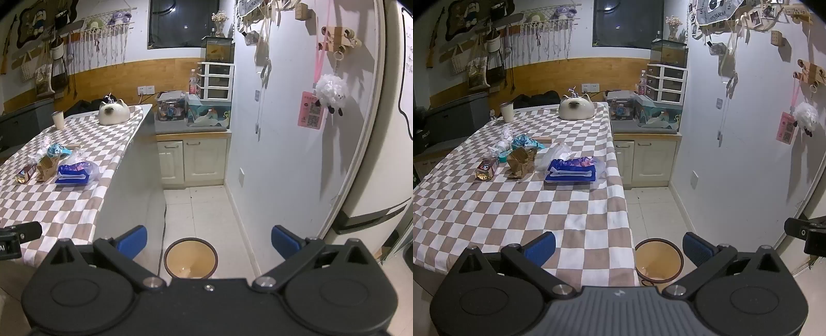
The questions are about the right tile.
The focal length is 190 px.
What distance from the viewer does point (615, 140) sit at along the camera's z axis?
1.381m

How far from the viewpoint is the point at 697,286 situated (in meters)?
0.060

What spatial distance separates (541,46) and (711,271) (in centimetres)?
203.8

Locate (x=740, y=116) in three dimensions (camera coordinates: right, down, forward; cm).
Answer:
(55.4, -32.7, 70.6)

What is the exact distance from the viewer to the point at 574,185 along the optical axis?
433 mm

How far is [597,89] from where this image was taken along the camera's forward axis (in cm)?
167.8

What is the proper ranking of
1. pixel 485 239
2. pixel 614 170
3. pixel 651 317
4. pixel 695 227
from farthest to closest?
pixel 695 227, pixel 614 170, pixel 485 239, pixel 651 317

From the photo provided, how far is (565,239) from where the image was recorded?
1.006ft

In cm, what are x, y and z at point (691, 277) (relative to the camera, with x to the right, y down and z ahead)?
(2.8, 3.5, 6.6)

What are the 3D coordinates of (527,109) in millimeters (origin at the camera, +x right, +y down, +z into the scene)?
(-605, -522, 1092)

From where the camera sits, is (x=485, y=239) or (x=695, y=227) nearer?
(x=485, y=239)

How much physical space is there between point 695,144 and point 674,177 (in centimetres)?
44.0

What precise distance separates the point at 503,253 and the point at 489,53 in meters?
2.189

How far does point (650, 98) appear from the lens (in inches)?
53.84

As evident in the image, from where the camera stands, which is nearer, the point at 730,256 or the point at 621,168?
the point at 730,256

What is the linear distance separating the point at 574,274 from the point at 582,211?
0.138 m

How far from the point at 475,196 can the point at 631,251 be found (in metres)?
0.401

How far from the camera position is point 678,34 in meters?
1.058

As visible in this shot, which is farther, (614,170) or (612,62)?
(612,62)

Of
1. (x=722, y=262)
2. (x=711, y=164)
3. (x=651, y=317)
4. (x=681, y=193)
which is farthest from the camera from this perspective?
(x=681, y=193)

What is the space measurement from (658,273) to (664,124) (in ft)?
3.450

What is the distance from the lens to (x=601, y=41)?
4.687 ft

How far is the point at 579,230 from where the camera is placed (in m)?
0.325
